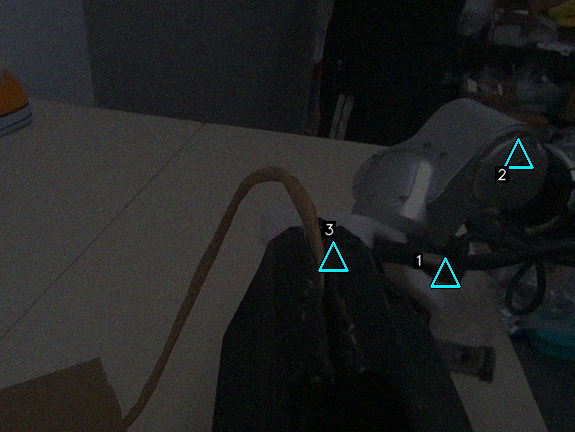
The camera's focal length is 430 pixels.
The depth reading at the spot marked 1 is twenty-two centimetres.
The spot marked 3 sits seven centimetres from the camera.
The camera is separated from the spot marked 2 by twenty-four centimetres.
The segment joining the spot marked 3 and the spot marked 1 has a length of sixteen centimetres.
